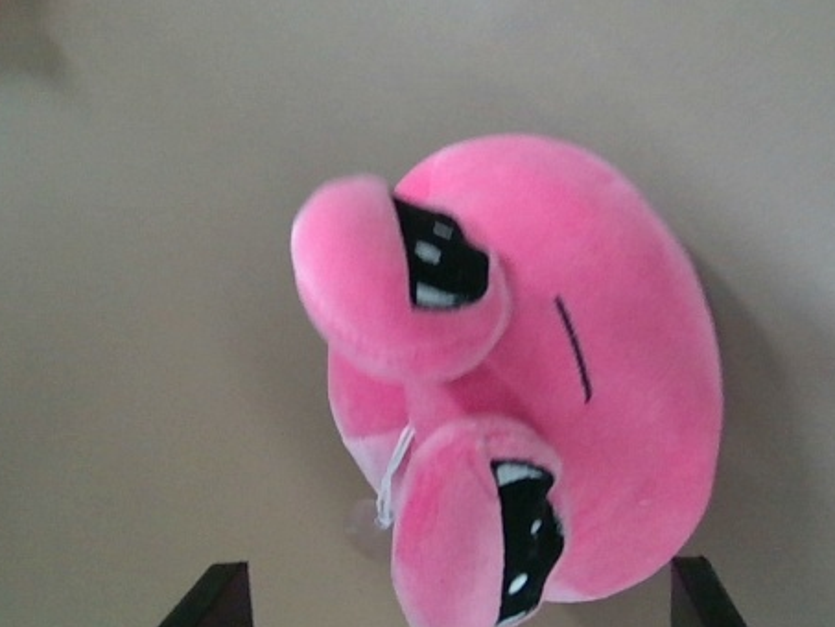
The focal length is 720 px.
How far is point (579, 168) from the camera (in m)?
0.265
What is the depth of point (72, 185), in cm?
50.5
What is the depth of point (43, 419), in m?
0.515
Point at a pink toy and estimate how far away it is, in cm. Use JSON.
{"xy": [526, 377], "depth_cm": 20.5}
